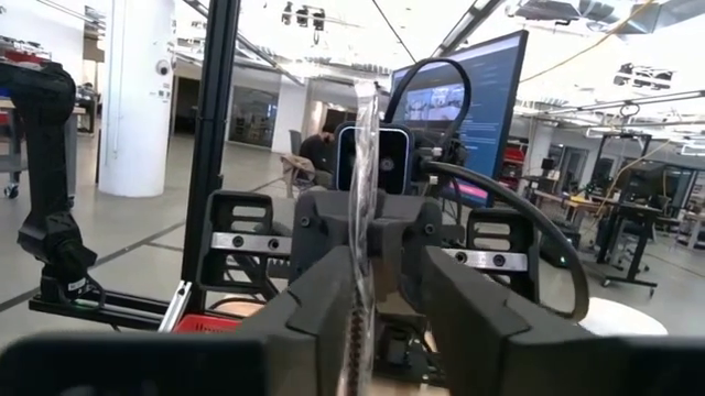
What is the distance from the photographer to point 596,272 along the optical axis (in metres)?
4.08

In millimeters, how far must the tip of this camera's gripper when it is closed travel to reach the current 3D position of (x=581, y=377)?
69

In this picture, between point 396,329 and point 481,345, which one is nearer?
point 481,345

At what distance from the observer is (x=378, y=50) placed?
5.04 m

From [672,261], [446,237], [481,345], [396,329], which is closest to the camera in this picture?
[481,345]

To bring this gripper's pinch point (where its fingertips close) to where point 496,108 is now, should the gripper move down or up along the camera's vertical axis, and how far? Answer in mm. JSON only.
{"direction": "up", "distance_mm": 236}

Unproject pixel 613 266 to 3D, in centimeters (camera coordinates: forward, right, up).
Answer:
(419.6, 307.1, -79.6)

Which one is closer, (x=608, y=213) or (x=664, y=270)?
(x=608, y=213)

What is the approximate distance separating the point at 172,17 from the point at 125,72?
727mm

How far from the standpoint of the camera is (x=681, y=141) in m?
4.61

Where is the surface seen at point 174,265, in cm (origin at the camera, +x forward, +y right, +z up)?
(266.7, -133.1, -49.6)

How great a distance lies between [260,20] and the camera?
16.105 feet

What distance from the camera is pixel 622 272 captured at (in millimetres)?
4148

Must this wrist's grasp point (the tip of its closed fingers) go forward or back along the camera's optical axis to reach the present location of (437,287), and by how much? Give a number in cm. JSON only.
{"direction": "back", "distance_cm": 2.0}

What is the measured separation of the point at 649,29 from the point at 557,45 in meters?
0.86

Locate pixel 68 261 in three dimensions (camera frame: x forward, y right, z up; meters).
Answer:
(0.613, -0.490, -0.107)

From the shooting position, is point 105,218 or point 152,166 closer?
point 105,218

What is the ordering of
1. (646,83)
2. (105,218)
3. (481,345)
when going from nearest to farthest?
(481,345) < (105,218) < (646,83)

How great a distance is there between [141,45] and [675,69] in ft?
20.48

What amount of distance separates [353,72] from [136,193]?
10.651 feet

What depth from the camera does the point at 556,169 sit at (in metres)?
5.19

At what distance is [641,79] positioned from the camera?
183.37 inches

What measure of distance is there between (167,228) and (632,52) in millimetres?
5714

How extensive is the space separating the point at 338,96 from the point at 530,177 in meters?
3.06

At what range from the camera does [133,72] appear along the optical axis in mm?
3551

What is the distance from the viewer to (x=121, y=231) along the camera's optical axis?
3.09 metres

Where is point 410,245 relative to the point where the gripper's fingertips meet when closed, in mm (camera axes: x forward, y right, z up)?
(70, 18, -5)
